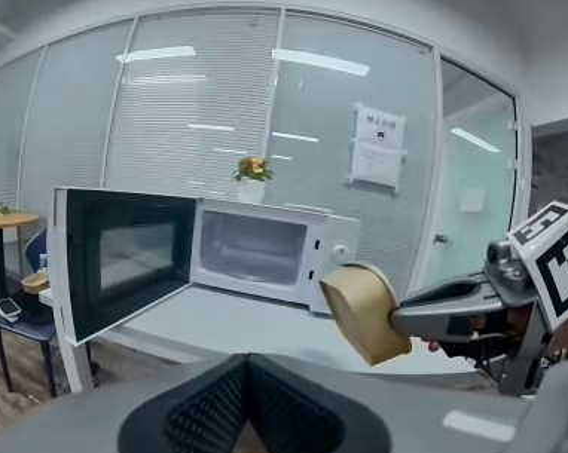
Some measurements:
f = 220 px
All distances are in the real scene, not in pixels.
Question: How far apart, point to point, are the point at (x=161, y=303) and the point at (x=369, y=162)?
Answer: 135.0 cm.

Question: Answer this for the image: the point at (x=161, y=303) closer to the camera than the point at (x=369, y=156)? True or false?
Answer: True.

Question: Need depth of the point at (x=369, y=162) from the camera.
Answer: 136.2 cm.

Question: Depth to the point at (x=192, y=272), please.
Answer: 57.7 cm.

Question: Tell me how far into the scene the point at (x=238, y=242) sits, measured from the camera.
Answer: 61.1 cm.

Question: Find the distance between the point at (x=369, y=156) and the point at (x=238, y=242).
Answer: 110.5 cm.

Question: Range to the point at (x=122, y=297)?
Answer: 33.6 cm.

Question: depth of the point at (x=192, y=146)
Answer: 129.2 cm.

